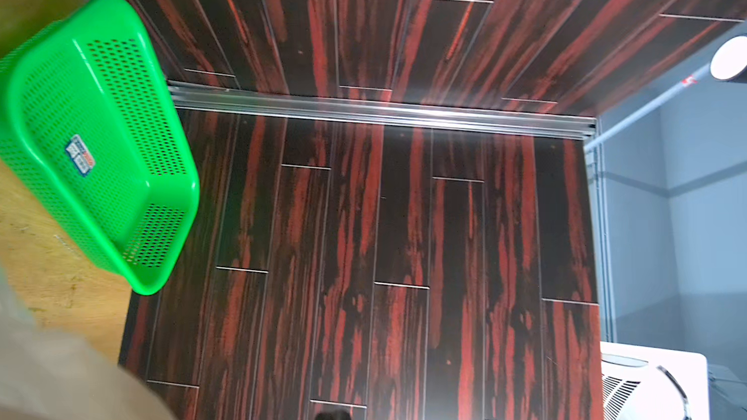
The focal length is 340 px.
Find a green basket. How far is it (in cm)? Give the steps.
Pixel: (70, 109)
Edges: (43, 204), (169, 95)
Size in pixels = sqrt((169 - 43)**2 + (204 - 95)**2) = 167 px
Physical size ~ 24.0 cm
Distance from the camera = focal length * physical size / size in pixels = 340 * 24.0 / 167 = 48.9 cm
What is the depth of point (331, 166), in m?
0.759
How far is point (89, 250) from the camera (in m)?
0.506
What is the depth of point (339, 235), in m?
0.730
